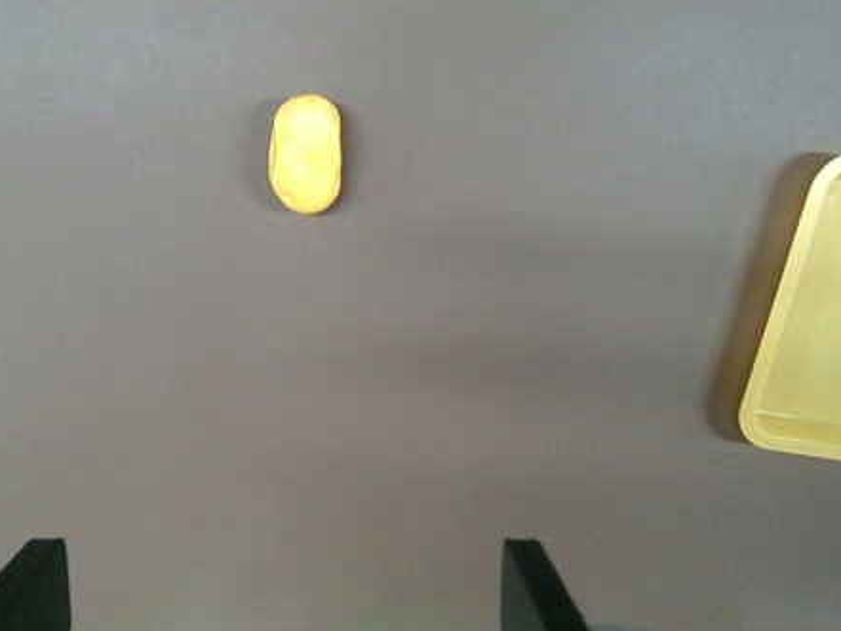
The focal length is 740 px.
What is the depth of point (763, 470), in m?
0.675
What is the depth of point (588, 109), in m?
0.603
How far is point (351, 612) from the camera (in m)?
0.718
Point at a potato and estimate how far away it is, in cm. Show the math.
Pixel: (309, 152)
Edges: (305, 94), (305, 213)
Apparent size = 213 - 94 = 119 px
Real size: about 9.2 cm
Distance from the camera = focal length * real size / apparent size = 740 * 9.2 / 119 = 57.2 cm
